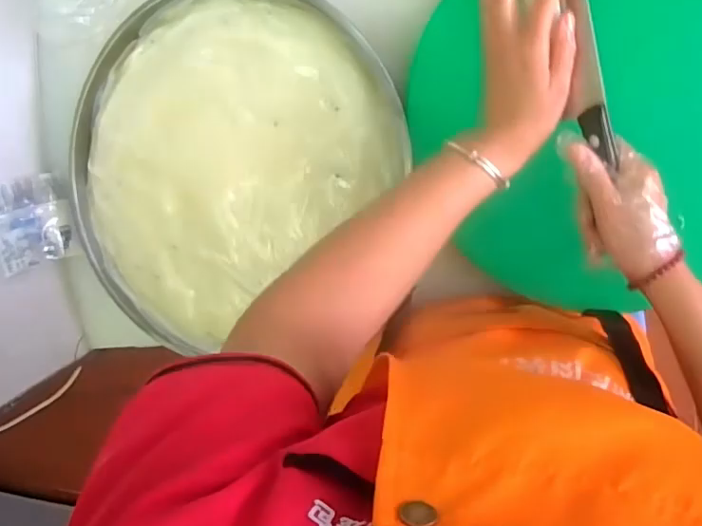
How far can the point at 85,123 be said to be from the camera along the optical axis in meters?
0.644

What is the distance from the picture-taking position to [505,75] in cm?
43.2

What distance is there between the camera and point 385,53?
0.560 m

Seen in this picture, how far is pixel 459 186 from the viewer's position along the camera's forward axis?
0.439 meters

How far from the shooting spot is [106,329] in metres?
0.740

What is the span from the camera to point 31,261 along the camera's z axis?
0.640 m
